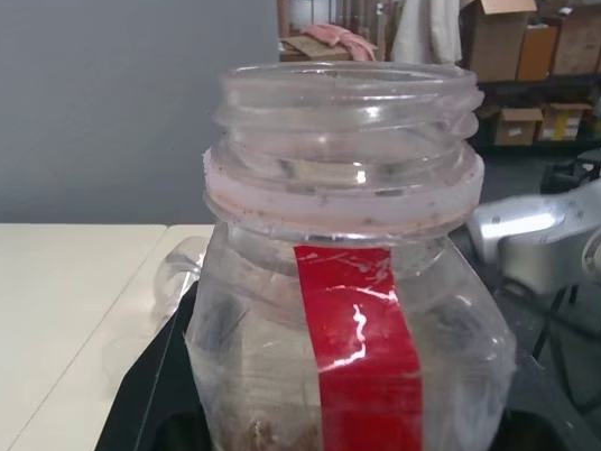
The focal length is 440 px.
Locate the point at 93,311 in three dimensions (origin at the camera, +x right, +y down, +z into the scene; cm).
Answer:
(-21.5, 8.9, 44.8)

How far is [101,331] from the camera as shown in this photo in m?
0.419

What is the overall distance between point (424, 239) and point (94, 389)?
366mm

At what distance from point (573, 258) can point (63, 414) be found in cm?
37.4

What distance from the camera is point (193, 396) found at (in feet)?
0.201

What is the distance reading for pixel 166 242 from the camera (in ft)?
1.924

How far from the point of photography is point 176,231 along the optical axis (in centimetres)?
62.2

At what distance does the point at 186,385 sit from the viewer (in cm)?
6.2

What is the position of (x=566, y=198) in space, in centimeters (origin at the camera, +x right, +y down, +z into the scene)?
(16.9, -1.7, 28.7)

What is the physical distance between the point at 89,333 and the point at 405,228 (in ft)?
1.407

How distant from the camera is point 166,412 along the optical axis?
59 millimetres

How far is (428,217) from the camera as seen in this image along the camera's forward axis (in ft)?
0.204

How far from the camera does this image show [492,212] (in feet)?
0.950
